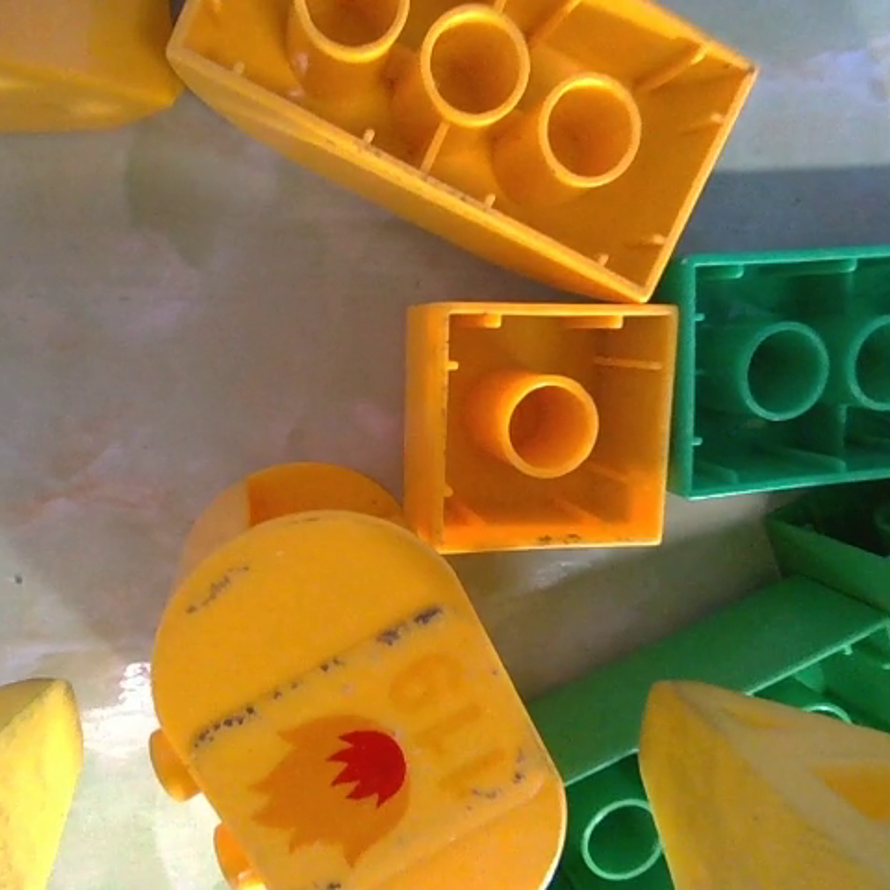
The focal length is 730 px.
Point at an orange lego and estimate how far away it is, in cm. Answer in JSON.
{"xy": [538, 403], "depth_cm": 10.1}
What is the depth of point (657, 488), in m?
0.096
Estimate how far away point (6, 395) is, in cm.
10.4
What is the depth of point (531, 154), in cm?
8.9
